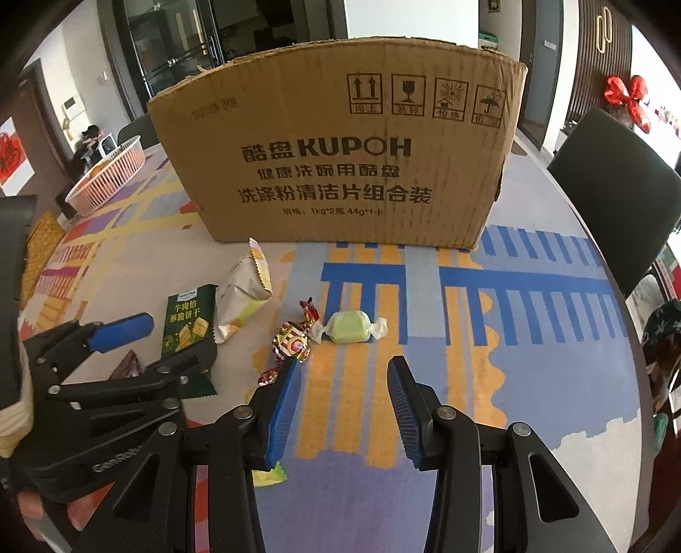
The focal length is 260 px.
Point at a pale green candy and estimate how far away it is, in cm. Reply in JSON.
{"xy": [346, 327], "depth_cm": 16.0}
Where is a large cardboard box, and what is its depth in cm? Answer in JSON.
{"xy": [384, 141], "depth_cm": 12.7}
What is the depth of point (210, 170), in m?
0.15
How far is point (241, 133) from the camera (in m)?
0.13
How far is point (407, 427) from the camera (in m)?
0.08
